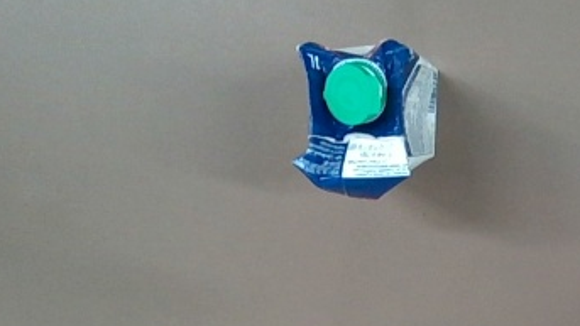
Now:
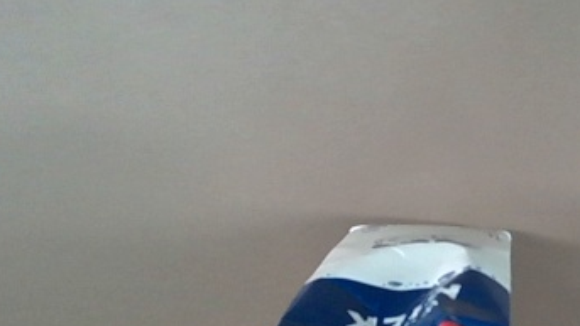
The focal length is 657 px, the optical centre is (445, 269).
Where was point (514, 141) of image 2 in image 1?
[406, 13]
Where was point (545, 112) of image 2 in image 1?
out of view
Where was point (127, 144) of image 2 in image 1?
out of view
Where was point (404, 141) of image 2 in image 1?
[339, 7]
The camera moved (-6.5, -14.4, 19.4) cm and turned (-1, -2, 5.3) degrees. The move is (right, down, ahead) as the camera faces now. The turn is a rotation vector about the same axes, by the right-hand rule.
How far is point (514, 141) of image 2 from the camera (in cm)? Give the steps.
Match in image 1: (406, 13)
Lens distortion: small
Without the rotation = (406, 13) rotated by (1, 2, -5.3) degrees = (405, 4)
Shift in y = 4 − 141 = -137 px
Pixels from centre = 4 − 269 = -265 px
Depth = (focal length × move down − pixels from centre × move ahead) ÷ shift = (657 × (-14.4) − (-265) × 19.4) ÷ (-137) = (-9460.8 − (-5141)) ÷ (-137) = -4319.8 ÷ (-137) = 31.5 cm
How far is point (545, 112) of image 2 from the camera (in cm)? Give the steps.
Match in image 1: out of view, so can't triangulate
Depth ≈ 30.9 cm
